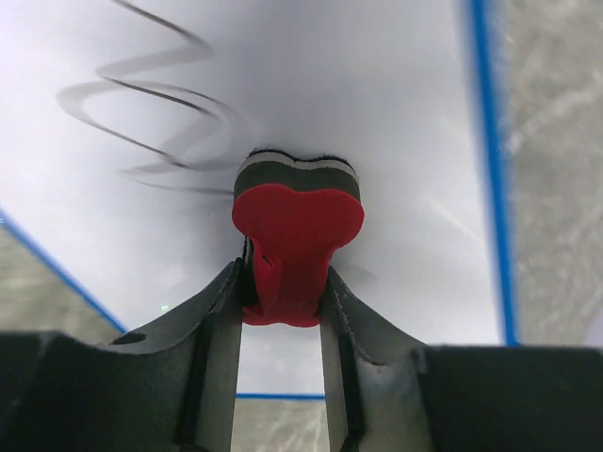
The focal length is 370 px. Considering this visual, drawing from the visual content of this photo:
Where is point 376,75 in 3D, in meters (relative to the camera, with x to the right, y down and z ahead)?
(0.021, -0.042, 0.100)

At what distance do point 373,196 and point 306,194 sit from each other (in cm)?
3.2

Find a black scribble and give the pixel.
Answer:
(151, 104)

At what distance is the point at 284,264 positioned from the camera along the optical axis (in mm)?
118

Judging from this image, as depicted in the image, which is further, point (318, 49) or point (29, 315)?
point (29, 315)

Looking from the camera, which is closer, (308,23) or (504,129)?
(308,23)

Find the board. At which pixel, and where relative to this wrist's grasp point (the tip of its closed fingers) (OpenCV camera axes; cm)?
(377,94), offset (2.8, -5.5, -4.6)

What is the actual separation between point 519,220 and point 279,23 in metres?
0.39

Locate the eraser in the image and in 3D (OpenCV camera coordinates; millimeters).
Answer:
(297, 218), at (-1, -3, 109)

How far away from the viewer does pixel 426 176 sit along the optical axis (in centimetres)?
12.2

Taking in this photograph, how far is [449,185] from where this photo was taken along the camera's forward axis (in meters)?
0.12

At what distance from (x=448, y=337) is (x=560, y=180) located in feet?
1.04

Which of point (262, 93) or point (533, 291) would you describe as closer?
point (262, 93)

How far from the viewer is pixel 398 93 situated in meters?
0.10

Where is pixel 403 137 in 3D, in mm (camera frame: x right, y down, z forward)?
(32, -28, 113)

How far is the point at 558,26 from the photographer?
11.95 inches

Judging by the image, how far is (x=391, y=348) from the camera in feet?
0.23

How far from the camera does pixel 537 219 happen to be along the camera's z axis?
1.340 feet

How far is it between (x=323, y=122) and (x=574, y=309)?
2.032 ft

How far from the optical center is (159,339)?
0.08m
